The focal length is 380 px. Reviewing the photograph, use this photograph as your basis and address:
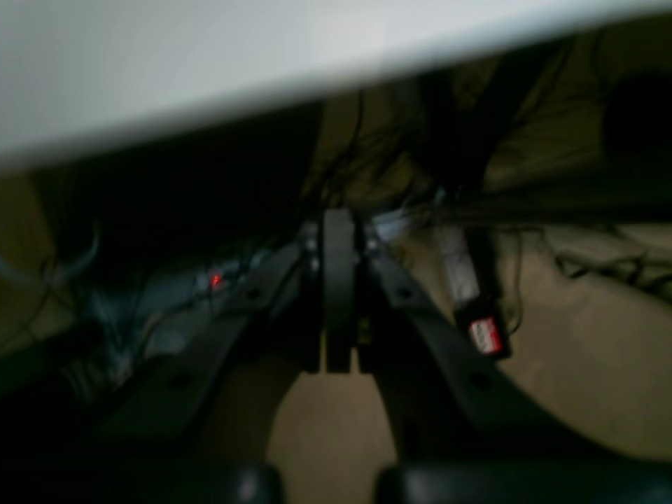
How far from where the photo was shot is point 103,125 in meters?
0.17

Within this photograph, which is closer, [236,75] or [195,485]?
[195,485]

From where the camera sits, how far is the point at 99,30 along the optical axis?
0.16 m

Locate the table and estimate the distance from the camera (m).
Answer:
(123, 76), 0.167 m

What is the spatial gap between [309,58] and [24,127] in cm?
13.0

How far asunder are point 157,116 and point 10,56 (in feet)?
0.23

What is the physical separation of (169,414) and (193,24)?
6.47 inches

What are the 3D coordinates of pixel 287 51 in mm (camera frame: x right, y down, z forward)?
(-21, -86, 164)

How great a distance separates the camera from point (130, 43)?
16.5 cm

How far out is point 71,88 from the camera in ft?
0.54

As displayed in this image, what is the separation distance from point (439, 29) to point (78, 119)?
0.16 meters

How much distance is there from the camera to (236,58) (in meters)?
0.16

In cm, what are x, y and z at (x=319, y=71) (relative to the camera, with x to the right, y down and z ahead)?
(-0.7, -7.8, 16.5)

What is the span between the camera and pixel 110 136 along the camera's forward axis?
17.0 cm

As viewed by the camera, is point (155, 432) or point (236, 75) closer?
point (155, 432)

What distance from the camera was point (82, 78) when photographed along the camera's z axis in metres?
0.16

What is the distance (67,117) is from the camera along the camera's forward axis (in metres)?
0.17
